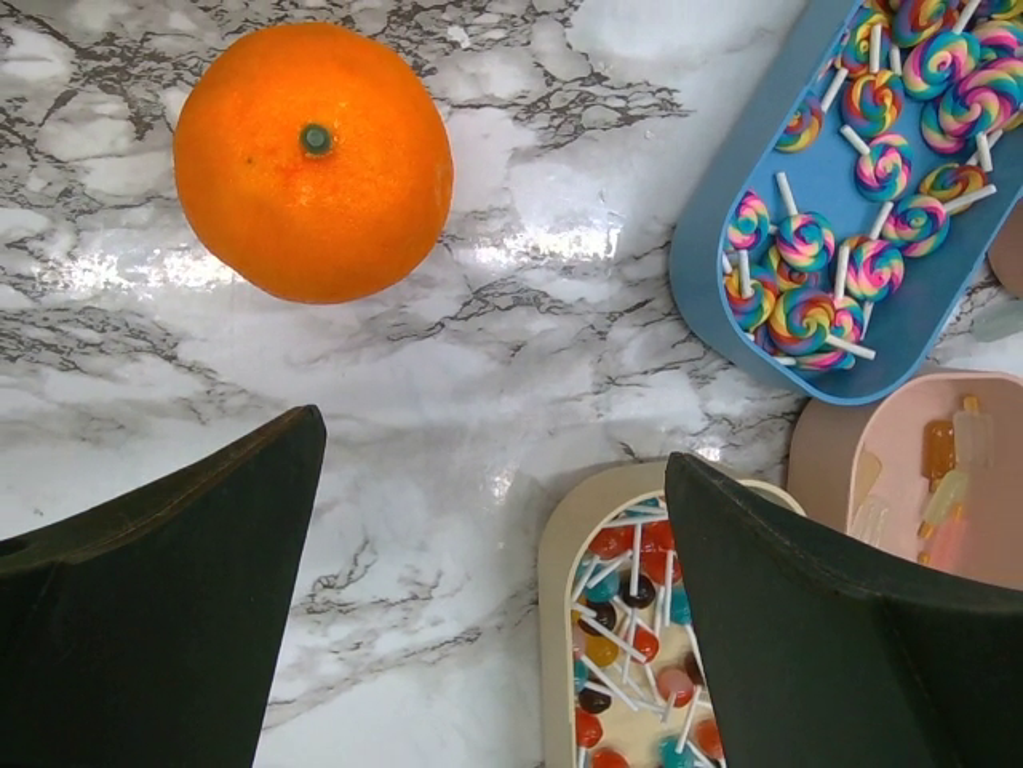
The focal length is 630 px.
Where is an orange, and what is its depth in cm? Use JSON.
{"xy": [314, 172], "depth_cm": 15.0}
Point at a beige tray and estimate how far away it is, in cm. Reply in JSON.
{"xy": [609, 492], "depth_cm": 22.7}
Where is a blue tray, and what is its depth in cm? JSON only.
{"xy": [907, 324], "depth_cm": 24.7}
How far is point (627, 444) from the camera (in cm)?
25.8
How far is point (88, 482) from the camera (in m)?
0.211
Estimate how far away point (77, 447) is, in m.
0.209
